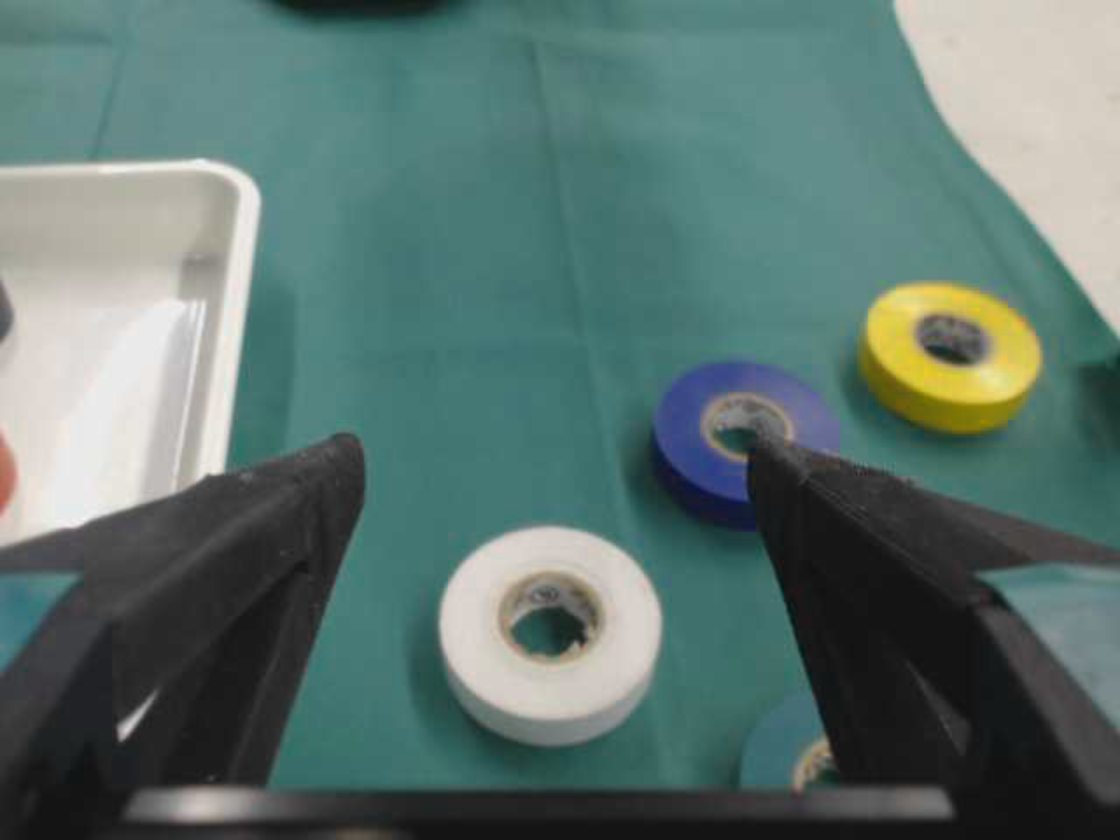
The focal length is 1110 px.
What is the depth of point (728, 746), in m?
0.365
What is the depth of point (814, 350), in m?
0.498
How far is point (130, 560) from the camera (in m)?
0.107
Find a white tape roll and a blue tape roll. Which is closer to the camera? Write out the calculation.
White tape roll: pixel (566, 699), depth ~ 35.5 cm
Blue tape roll: pixel (728, 394), depth ~ 45.3 cm
Compare the depths: 35.5 < 45.3
Answer: white tape roll
